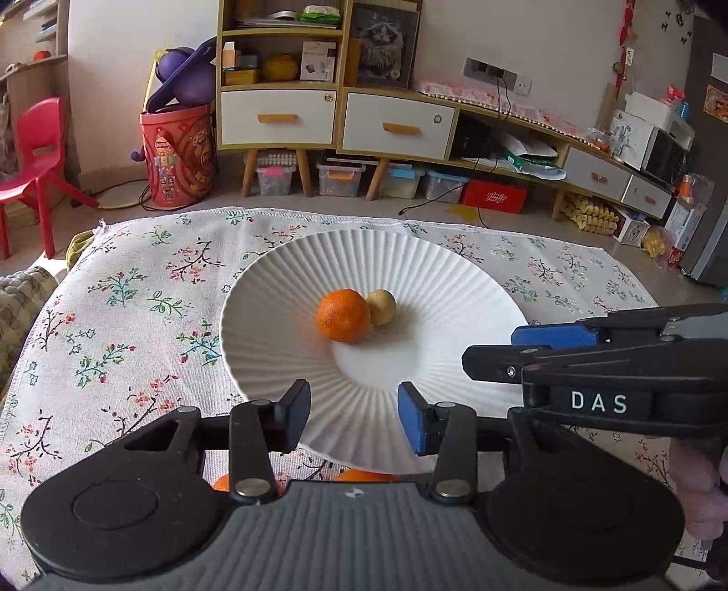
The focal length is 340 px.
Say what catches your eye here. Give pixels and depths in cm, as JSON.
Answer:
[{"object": "white ribbed plate", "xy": [455, 291], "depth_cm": 26.4}, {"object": "red bin", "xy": [178, 155], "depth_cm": 91.1}, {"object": "small yellowish round fruit", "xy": [381, 307], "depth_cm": 23.9}, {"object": "orange mandarin", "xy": [344, 315], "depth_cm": 22.4}, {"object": "floral cloth", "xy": [137, 291], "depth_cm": 24.8}]

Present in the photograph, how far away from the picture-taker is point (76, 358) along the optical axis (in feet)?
0.62

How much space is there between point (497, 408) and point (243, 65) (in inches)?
44.66

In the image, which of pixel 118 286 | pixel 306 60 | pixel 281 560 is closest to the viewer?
pixel 281 560

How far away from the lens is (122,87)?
34.55 inches

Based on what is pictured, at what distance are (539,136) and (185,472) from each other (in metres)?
1.51

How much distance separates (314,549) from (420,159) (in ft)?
3.86

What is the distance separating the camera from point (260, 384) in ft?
0.56

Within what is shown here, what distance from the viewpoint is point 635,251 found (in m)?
1.34

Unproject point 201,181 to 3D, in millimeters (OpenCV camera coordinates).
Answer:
(-529, -449, 1030)

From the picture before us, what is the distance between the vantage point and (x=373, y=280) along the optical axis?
0.893ft

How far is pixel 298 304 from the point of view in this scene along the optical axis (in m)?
0.24

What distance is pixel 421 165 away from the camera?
1.14m

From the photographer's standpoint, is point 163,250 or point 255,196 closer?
point 163,250

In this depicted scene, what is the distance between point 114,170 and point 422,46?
1.34 m

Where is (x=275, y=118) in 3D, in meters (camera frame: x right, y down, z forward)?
(-0.239, -0.590, 0.900)

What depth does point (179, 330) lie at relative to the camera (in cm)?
22.8

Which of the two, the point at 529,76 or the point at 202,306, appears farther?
the point at 529,76
